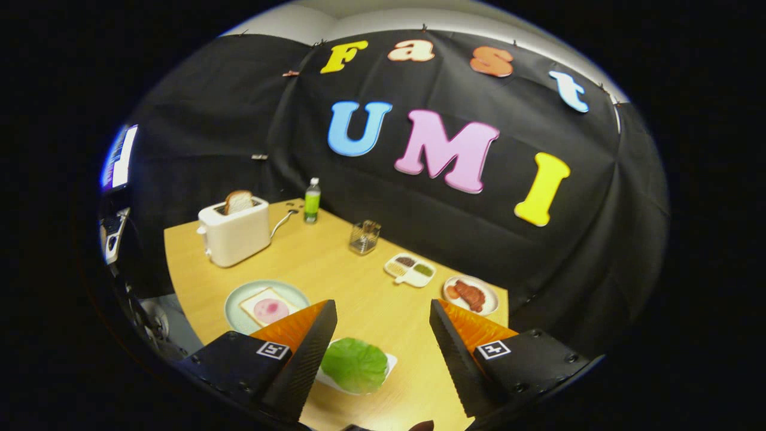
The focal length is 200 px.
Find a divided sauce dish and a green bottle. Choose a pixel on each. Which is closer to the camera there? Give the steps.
Divided sauce dish: pixel (409, 269), depth ≈ 63.3 cm
Green bottle: pixel (311, 201), depth ≈ 77.7 cm
Compare the depths: 63.3 < 77.7
Answer: divided sauce dish
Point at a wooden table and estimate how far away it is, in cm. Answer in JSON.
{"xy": [342, 269], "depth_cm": 58.8}
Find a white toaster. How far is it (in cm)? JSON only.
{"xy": [234, 234], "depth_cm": 40.7}
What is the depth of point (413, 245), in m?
0.85
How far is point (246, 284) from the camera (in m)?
0.35
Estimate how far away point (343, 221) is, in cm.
93.9
